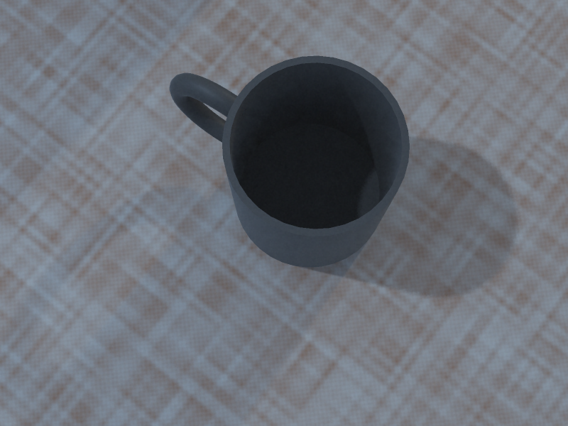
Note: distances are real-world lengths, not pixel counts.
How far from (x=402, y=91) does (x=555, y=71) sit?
7.9 centimetres

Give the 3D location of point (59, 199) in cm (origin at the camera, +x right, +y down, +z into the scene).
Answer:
(-11.1, -0.7, 42.6)

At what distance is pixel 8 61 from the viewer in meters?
0.44

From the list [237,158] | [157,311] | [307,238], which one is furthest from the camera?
[157,311]

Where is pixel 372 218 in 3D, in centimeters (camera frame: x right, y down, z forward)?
(3.5, 0.2, 33.7)

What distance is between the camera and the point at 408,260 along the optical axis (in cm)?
42.0

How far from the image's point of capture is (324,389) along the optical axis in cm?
40.8

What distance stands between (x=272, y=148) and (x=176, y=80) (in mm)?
75

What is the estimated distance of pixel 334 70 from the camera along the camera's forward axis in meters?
0.36

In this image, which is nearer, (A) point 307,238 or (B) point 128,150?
(A) point 307,238

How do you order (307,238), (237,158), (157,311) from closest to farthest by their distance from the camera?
(307,238) → (237,158) → (157,311)

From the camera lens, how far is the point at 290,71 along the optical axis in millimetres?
355

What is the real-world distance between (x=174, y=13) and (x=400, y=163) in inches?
6.68

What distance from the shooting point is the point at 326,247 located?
363mm

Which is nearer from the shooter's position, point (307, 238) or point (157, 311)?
point (307, 238)

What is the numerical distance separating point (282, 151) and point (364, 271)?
72mm

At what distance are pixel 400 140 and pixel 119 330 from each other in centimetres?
16.7

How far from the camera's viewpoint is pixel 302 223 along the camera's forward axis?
420 millimetres

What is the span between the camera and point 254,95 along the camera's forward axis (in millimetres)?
357

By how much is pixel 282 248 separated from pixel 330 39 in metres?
0.13

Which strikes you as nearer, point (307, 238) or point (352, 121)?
point (307, 238)

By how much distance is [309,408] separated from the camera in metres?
0.41

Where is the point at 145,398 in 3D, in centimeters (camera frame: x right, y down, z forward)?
(-6.6, 8.8, 40.7)
